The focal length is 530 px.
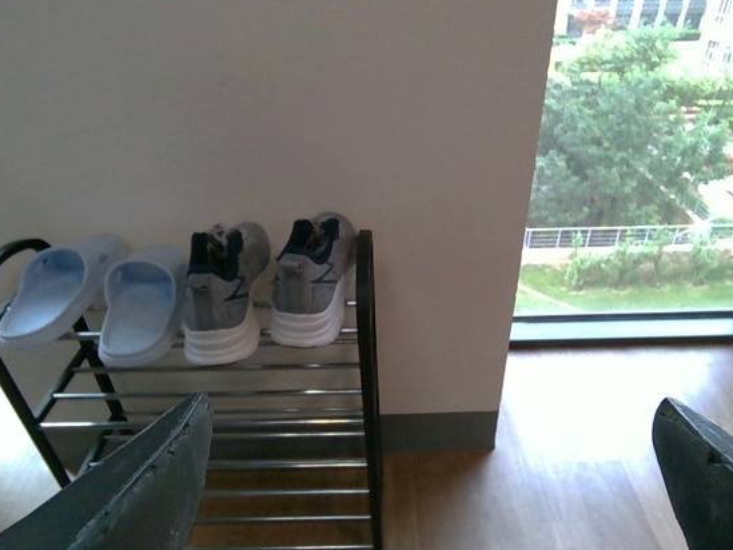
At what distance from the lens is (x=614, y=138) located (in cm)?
111.0

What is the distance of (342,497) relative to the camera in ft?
3.003

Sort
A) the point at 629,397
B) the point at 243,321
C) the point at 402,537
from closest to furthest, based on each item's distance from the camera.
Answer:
1. the point at 243,321
2. the point at 402,537
3. the point at 629,397

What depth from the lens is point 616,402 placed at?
114.3 cm

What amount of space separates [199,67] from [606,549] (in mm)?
939

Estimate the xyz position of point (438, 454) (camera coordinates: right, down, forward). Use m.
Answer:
(0.141, 0.351, 1.021)

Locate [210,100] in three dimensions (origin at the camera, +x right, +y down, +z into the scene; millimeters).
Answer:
(-173, -193, 603)

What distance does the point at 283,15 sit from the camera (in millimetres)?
571

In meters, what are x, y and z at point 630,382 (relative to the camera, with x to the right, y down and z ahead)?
(0.617, 0.251, 1.202)

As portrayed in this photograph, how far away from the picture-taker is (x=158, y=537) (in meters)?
0.080

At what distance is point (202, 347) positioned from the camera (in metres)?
0.583

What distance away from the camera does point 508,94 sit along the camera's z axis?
2.017 feet

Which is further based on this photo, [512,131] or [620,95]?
[620,95]

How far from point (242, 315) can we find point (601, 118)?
87.5 centimetres

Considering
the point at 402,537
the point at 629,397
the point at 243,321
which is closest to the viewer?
the point at 243,321

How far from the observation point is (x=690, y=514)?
8.4 cm

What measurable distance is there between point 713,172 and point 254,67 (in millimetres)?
1071

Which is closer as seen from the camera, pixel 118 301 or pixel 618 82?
pixel 118 301

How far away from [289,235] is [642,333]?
1077 mm

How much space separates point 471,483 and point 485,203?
564 millimetres

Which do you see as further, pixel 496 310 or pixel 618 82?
pixel 618 82

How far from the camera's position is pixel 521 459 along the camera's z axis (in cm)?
101.0

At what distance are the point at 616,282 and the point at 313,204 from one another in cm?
99.4
